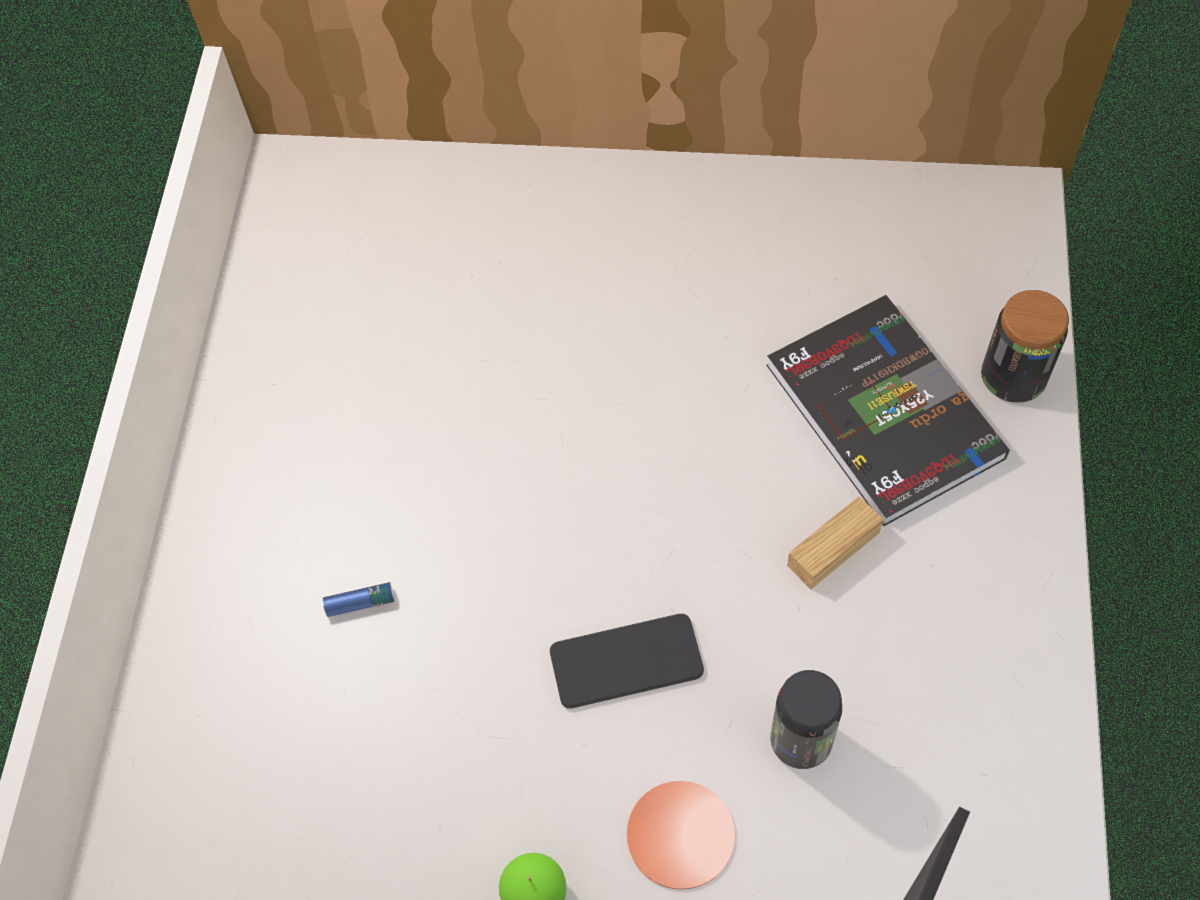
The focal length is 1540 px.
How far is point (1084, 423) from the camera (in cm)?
260.7
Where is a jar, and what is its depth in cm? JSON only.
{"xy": [806, 719], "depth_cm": 136.6}
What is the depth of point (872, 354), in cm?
166.1
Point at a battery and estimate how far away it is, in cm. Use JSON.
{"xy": [358, 599], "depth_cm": 155.1}
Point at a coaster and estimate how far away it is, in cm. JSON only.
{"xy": [680, 835], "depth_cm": 144.0}
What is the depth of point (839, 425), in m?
1.621
